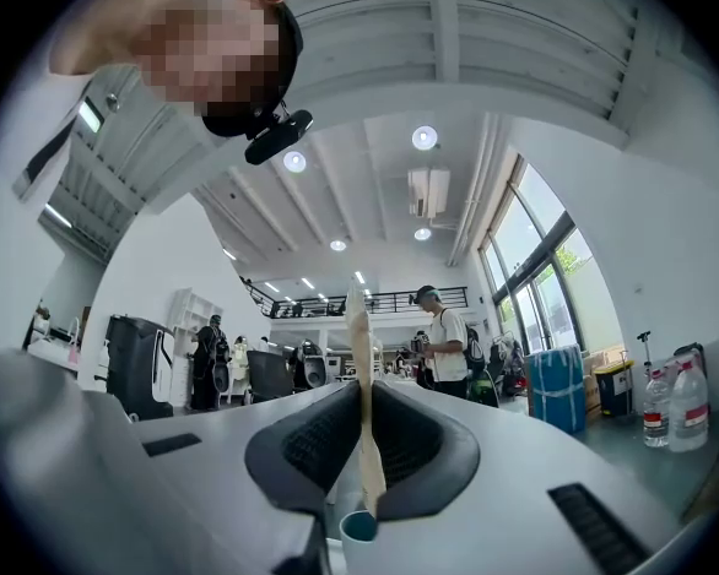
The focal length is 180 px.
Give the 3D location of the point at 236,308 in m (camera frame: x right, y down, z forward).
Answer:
(-2.716, 0.443, 3.682)

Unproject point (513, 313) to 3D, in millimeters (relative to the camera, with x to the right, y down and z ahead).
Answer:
(3452, 564, 3387)

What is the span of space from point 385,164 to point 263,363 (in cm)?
485.9

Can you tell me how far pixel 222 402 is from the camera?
257.0cm

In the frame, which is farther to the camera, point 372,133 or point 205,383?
point 372,133

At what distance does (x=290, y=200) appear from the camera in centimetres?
553.2

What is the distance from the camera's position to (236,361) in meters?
3.254

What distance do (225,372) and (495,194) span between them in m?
6.010

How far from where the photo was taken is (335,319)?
6191 mm

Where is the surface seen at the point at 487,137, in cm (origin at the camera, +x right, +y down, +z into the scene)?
(230.5, -278.6, 242.7)

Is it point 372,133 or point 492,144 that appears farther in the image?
point 372,133

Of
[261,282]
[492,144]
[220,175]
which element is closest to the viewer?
[492,144]

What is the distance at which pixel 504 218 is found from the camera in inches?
137.23

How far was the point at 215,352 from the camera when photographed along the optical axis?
221.3 cm

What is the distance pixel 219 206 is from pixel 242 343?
178.73 inches

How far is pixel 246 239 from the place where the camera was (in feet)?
21.563

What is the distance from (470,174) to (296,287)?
719.5 centimetres

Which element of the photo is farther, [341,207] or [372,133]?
[341,207]

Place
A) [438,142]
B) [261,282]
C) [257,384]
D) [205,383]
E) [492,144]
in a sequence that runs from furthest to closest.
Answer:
[261,282], [438,142], [492,144], [205,383], [257,384]

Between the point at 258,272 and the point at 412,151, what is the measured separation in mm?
7402

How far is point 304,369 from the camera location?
87.99 inches

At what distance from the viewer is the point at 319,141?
382.1 centimetres

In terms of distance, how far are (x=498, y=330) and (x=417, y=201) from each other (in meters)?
3.709
